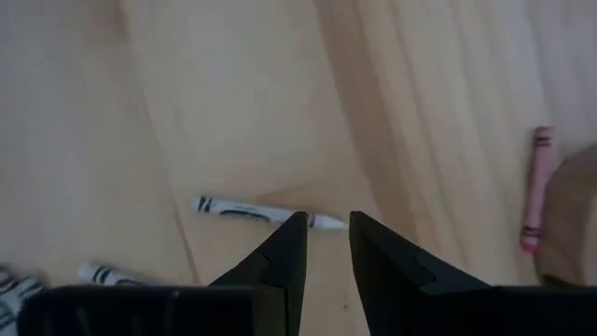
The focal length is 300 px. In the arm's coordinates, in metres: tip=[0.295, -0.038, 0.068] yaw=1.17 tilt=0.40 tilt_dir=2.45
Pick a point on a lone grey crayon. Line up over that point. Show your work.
Lone grey crayon: pixel (266, 214)
Going straight down, the gripper lands at: (303, 203)
Gap right in the image ≈ -0.023 m
Gap up in the image ≈ -0.007 m
Image right, in the arm's axes = (cos(yaw), sin(yaw)) = (cos(1.17), sin(1.17)) = (0.390, 0.921)
Image up, in the arm's axes = (-sin(yaw), cos(yaw)) = (-0.921, 0.390)
Move = gap right · image right + gap up · image up = -0.023 · (0.390, 0.921) + (-0.007) · (-0.921, 0.390) = (-0.003, -0.024) m
Target = tip + move = (0.295, -0.038) + (-0.003, -0.024) = (0.292, -0.062) m
Length of the move = √((-0.003)² + (-0.024)²) = 0.024 m
Lined up before the move (within 0.02 m)? 0.024 ≥ 0.02, so no
